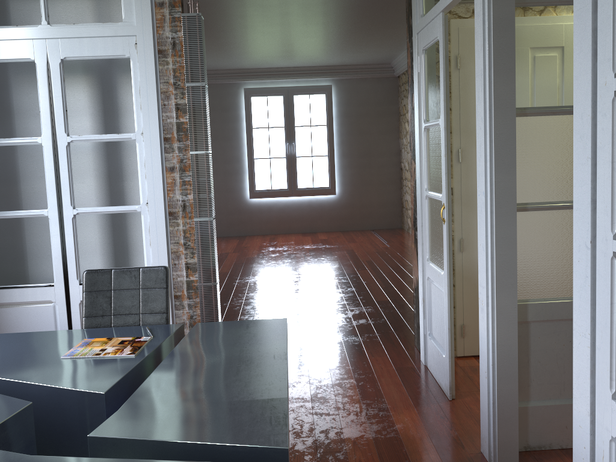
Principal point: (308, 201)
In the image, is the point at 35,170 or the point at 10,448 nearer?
the point at 10,448

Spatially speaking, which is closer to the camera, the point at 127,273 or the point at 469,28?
the point at 127,273

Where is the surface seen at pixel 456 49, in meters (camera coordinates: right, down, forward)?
(0.98, -1.00, 3.50)

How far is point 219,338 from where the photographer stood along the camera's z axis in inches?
92.0

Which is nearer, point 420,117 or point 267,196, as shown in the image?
point 420,117

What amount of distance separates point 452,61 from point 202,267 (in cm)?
208

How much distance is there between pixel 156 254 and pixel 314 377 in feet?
4.22

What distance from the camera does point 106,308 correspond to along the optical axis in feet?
8.68

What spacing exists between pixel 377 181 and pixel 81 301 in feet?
23.6

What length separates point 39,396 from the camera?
194cm

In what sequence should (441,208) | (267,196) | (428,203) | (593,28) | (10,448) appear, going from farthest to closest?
1. (267,196)
2. (428,203)
3. (441,208)
4. (10,448)
5. (593,28)

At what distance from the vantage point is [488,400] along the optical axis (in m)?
2.42

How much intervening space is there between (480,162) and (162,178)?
1826 millimetres

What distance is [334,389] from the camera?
10.8 feet

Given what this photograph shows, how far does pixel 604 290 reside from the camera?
1496mm

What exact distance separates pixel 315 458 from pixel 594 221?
1.74 meters

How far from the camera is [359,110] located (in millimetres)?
9731

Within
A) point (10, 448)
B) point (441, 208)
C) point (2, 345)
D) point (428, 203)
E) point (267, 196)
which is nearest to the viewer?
point (10, 448)

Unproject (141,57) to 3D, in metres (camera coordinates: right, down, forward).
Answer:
(-0.98, -0.84, 3.12)

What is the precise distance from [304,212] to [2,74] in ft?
22.2

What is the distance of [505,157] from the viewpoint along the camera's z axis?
7.56 feet

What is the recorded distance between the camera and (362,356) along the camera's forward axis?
3.79m

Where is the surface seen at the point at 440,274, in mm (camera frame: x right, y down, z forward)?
(779, 431, 3128)
